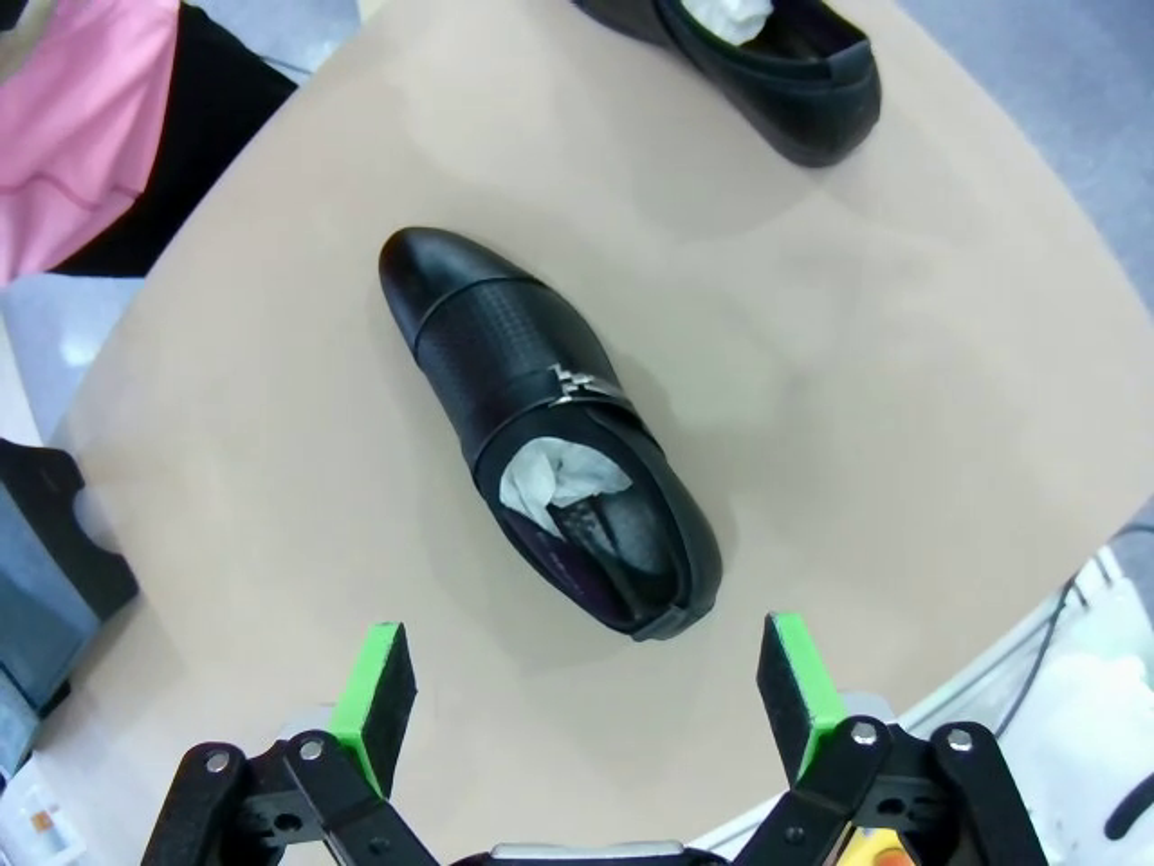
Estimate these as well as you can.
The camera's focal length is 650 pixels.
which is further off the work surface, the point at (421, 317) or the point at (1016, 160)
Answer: The point at (421, 317)
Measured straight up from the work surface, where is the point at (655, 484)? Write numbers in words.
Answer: Seventy-three millimetres
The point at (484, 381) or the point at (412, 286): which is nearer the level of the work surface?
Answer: The point at (412, 286)
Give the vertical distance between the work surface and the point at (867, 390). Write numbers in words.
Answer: Zero millimetres
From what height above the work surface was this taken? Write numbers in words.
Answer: Three hundred sixty-seven millimetres
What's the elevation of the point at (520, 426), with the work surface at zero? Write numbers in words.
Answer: Ninety-three millimetres
